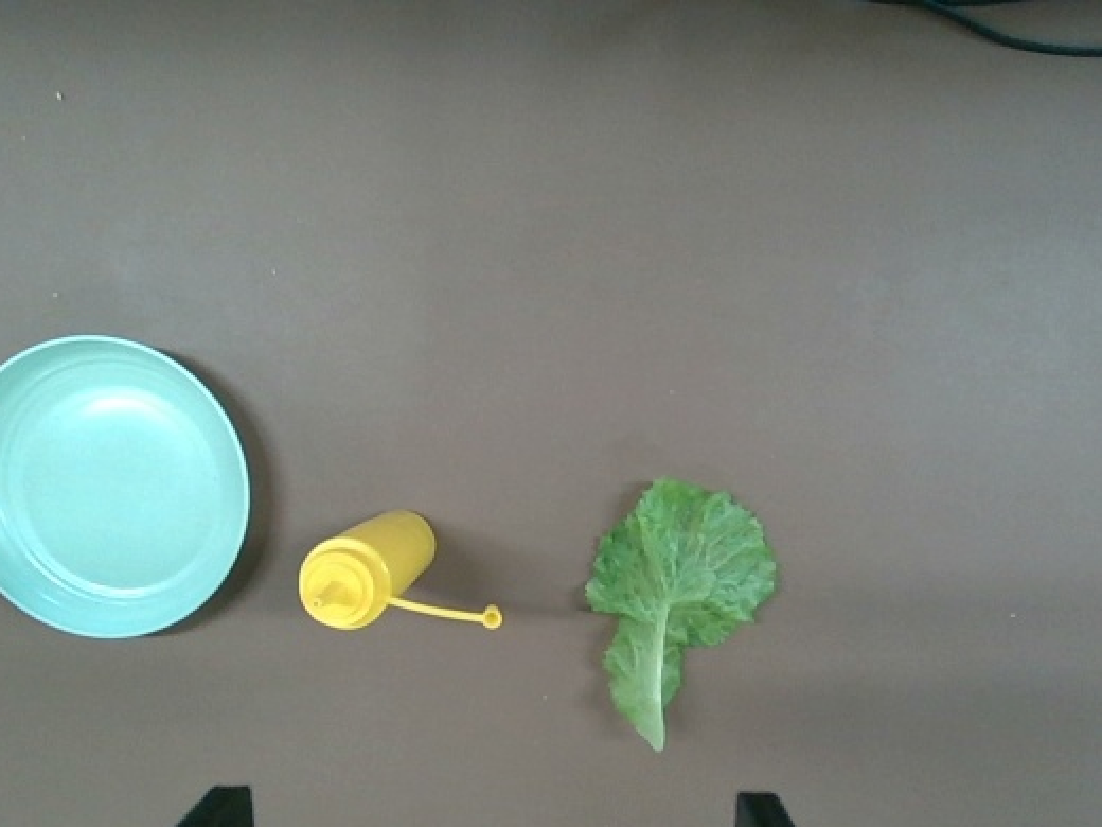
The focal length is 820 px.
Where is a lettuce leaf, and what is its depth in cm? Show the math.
Location: (679, 588)
Edge pixels: (607, 680), (734, 500)
Size in pixels = sqrt((734 - 607)^2 + (680 - 500)^2) = 220 px
Physical size ≈ 14.6 cm
Distance = focal length * physical size / size in pixels = 820 * 14.6 / 220 = 54.4 cm
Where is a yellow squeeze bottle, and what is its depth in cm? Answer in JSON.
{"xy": [365, 571], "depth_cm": 40.7}
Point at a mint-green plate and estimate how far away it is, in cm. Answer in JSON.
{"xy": [98, 484], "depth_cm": 55.0}
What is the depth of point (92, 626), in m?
0.547
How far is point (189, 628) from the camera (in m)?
0.569
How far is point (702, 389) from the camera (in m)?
0.541
